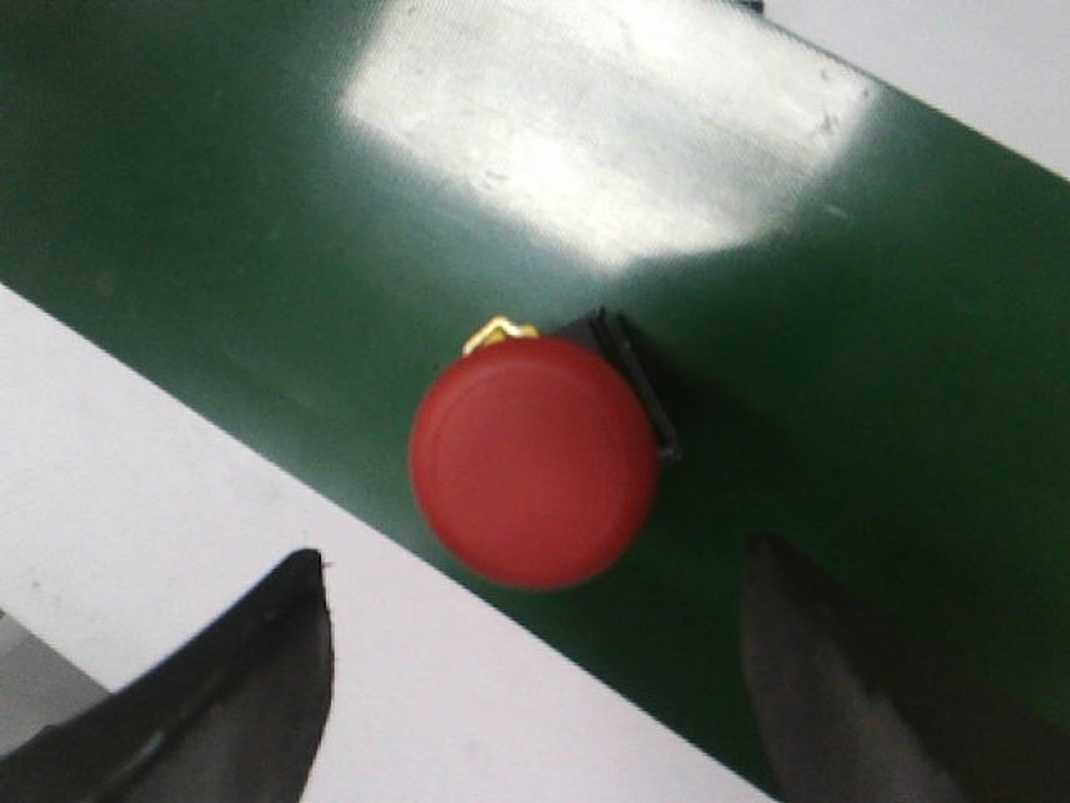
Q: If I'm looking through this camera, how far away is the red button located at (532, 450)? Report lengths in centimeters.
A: 12.8 cm
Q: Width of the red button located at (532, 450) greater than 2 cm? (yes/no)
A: yes
